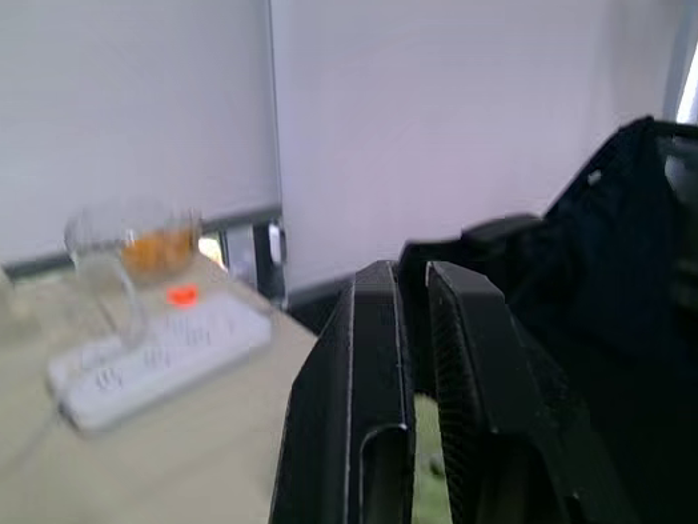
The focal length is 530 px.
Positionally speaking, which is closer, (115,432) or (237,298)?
(115,432)

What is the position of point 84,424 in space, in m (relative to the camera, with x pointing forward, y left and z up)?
(0.393, 0.201, -0.123)

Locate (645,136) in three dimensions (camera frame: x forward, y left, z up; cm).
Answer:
(88.3, -49.6, 21.0)

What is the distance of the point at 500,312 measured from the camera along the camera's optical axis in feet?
0.250

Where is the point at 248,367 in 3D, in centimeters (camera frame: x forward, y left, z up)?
(49.1, 9.4, -9.8)

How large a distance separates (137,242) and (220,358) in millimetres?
218

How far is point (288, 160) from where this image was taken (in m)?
0.915

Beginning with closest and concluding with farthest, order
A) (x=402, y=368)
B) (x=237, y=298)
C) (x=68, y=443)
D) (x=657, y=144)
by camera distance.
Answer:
(x=402, y=368)
(x=68, y=443)
(x=237, y=298)
(x=657, y=144)

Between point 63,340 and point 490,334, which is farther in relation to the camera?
point 63,340

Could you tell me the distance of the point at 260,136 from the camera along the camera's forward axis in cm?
89.1

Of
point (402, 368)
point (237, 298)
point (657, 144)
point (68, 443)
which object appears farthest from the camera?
point (657, 144)

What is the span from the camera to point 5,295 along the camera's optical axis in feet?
1.642

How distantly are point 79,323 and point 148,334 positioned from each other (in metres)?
0.098

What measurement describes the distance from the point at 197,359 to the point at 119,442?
94 mm

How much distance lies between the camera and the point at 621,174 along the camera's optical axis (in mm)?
892

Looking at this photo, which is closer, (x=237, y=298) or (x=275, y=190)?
(x=237, y=298)

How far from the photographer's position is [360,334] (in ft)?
0.242

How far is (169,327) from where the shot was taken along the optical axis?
506 mm

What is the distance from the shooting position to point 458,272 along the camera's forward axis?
0.089 m

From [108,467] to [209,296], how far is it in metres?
0.239

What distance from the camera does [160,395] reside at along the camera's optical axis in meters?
0.440

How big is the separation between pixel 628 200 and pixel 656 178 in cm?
5.8

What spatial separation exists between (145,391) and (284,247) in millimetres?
554
